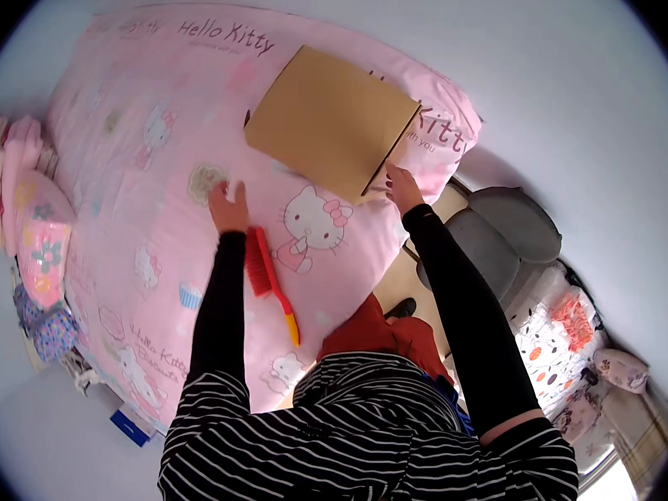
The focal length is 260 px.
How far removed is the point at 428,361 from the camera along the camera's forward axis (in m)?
0.555

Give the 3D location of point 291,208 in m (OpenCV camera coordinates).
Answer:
(-0.105, -0.105, 0.631)

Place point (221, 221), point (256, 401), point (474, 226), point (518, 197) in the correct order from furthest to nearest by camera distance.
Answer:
point (474, 226) > point (256, 401) > point (518, 197) > point (221, 221)

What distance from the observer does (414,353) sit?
56.4cm

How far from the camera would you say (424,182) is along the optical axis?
0.585 metres

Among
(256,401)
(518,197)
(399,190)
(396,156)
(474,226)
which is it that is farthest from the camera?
(474,226)

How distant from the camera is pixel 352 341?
22.63 inches

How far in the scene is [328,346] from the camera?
59.2cm

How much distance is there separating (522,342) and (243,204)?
127.4cm

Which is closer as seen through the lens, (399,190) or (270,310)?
(399,190)

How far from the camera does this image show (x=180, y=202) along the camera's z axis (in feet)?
2.107

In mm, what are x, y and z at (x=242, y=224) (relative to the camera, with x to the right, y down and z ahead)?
(-182, -53, 487)

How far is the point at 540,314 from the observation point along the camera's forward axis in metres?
0.884

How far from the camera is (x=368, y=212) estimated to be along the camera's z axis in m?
0.612

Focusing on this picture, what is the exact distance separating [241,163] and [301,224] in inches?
8.85

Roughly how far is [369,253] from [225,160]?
0.447m

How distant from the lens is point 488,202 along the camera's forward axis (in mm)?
752

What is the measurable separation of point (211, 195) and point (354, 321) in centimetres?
45.9

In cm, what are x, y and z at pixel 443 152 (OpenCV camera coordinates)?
(26.9, -24.1, 55.7)

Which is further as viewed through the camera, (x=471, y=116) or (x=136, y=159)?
(x=136, y=159)

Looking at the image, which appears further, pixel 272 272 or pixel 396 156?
pixel 272 272

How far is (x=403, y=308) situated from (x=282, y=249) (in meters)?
0.869

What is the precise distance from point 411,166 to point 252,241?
43.3cm
